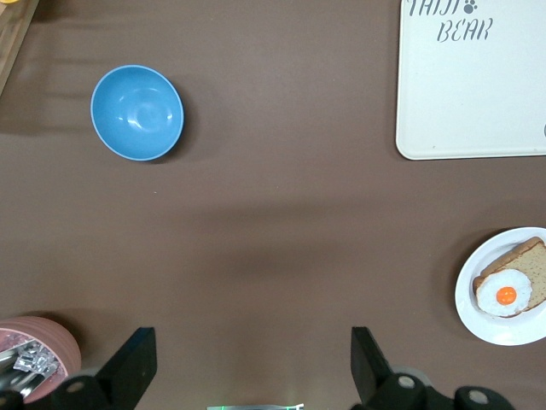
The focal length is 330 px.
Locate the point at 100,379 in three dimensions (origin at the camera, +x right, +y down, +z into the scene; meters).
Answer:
(-0.061, 0.059, 0.113)

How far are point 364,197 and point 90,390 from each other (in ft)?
1.666

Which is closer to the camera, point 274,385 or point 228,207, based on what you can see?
point 228,207

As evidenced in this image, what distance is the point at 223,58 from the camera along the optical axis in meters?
0.509

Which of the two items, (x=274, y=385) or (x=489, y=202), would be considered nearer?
(x=489, y=202)

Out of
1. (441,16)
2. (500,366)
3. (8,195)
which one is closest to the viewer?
(441,16)

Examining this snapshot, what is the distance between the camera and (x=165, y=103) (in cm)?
51.1

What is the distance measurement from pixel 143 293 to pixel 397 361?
19.50 inches

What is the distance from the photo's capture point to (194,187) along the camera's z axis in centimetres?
55.3

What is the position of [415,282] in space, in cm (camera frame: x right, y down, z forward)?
(25.3, 13.2, 59.3)

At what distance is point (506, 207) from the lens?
56.4 cm

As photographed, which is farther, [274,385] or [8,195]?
[274,385]

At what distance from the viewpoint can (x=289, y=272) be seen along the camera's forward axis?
588 millimetres

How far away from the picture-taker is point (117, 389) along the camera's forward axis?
0.378 ft

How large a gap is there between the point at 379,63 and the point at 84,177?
1.679ft

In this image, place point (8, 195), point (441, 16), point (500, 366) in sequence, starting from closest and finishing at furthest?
point (441, 16), point (8, 195), point (500, 366)

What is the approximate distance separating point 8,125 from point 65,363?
398 mm

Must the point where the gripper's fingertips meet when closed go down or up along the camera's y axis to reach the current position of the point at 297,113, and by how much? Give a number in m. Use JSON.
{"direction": "up", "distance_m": 0.215}

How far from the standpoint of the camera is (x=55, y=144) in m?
0.537

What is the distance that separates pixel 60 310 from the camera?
0.603 m

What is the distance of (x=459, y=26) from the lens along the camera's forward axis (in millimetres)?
500

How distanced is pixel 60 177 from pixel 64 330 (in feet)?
0.886

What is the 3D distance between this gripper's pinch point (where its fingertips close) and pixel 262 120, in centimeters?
41.9

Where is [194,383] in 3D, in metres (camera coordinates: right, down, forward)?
(-0.159, 0.339, 0.638)

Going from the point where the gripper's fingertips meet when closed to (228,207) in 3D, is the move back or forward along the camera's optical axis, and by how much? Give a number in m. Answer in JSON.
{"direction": "forward", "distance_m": 0.397}

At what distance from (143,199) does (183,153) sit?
106 millimetres

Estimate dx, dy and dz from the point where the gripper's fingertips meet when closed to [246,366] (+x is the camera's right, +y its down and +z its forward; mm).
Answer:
(-45, 241, 467)
